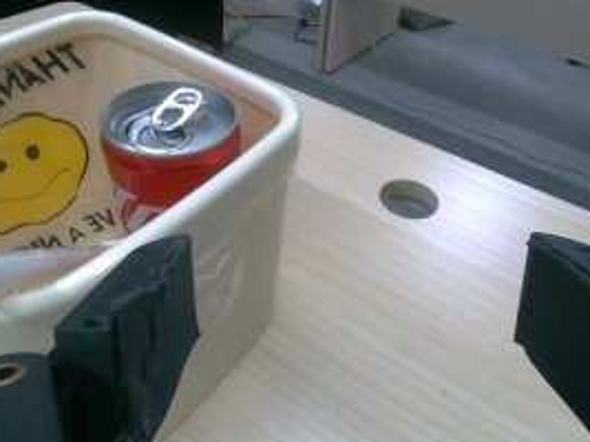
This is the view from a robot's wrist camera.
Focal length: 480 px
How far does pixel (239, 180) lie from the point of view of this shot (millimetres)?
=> 184mm, roughly.
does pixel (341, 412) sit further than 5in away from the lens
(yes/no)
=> Yes
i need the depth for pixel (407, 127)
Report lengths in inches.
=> Roughly 64.0in from the viewpoint.
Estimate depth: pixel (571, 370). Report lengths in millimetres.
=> I'd say 80mm.
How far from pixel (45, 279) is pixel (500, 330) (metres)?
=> The distance is about 0.273m.
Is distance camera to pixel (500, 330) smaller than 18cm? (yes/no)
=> No
